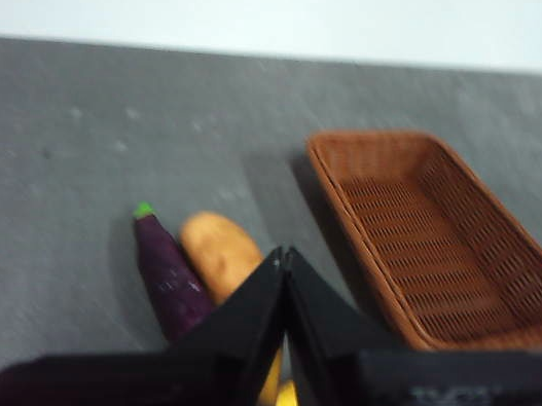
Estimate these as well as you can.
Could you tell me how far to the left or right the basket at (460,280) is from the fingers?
Right 7.2 inches
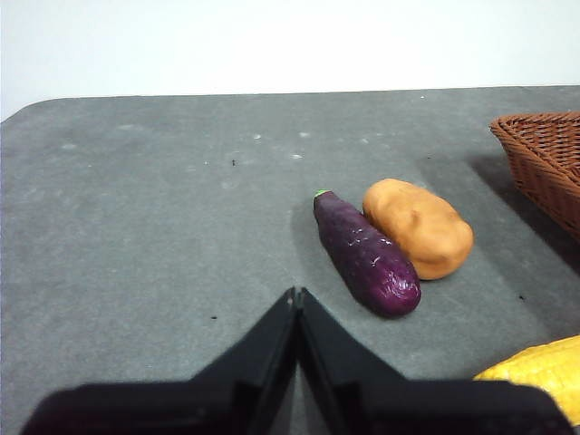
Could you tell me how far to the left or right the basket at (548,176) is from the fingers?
Right 8.2 inches
